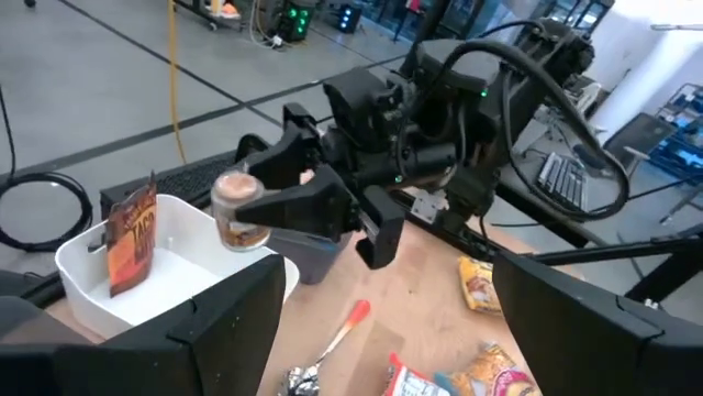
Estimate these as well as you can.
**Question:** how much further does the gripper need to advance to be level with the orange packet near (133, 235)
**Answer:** The orange packet near (133, 235) is 21.7cm ahead.

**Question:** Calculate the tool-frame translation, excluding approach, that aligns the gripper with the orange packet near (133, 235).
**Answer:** You'd move 22.7cm left and 9.4cm down.

